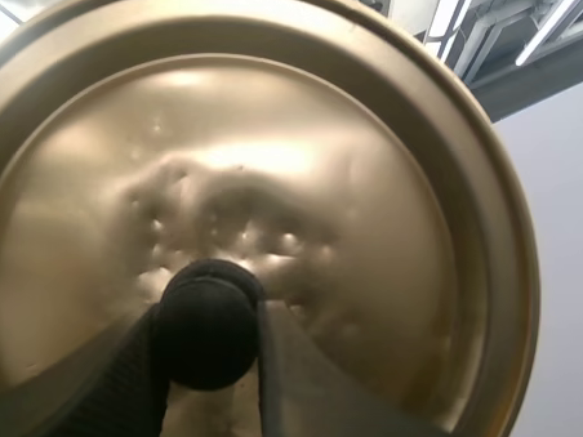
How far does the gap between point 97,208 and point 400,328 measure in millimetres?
93

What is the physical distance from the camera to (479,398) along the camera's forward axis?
142 millimetres

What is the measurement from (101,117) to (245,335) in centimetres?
7.5

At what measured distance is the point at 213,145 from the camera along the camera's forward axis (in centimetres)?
14.2

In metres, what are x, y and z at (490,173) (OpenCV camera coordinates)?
(0.056, -0.013, 0.142)

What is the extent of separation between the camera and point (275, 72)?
0.148m

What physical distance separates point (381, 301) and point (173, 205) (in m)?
0.065

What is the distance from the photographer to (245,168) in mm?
142

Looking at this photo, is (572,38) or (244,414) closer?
(244,414)

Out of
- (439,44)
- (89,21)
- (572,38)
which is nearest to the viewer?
(89,21)

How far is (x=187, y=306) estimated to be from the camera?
11.8cm

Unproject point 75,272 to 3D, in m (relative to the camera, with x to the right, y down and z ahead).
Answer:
(-0.061, 0.015, 0.138)

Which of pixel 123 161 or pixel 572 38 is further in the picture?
pixel 572 38

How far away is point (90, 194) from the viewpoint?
0.139 m

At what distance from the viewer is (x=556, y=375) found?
18.56 inches

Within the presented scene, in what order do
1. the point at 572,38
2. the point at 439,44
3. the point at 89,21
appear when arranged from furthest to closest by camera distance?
the point at 572,38 > the point at 439,44 > the point at 89,21

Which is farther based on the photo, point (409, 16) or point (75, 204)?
point (409, 16)

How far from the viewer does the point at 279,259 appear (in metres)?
0.143

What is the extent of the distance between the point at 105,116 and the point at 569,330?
47.4 centimetres

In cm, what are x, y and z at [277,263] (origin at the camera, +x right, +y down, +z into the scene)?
(-0.4, 1.3, 14.3)

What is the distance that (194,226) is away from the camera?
0.141 meters

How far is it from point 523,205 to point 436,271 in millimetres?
30

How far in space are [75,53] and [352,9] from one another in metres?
0.079
